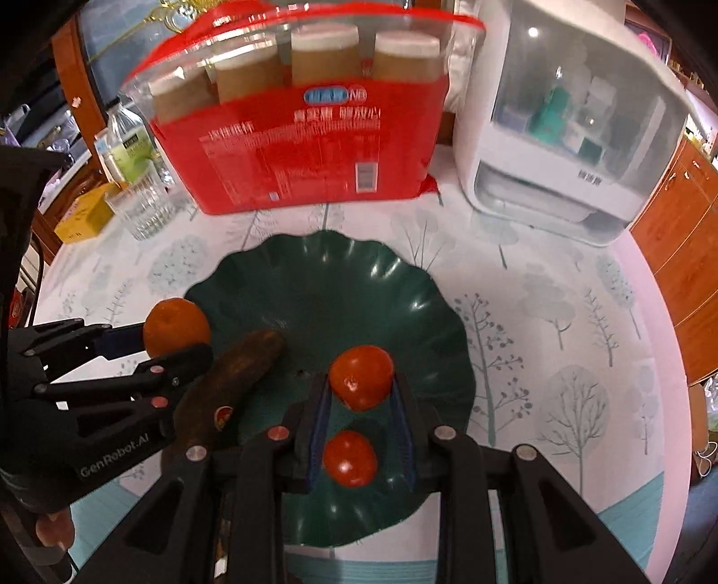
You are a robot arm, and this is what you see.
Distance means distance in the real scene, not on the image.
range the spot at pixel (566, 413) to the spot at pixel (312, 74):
34.8 centimeters
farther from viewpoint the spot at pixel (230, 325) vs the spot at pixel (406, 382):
The spot at pixel (230, 325)
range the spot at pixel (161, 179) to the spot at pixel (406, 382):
38.6 centimeters
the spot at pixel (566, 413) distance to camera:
17.4 centimeters
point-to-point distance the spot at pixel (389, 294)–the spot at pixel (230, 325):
13.3 centimeters
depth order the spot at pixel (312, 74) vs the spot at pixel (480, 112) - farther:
The spot at pixel (480, 112)
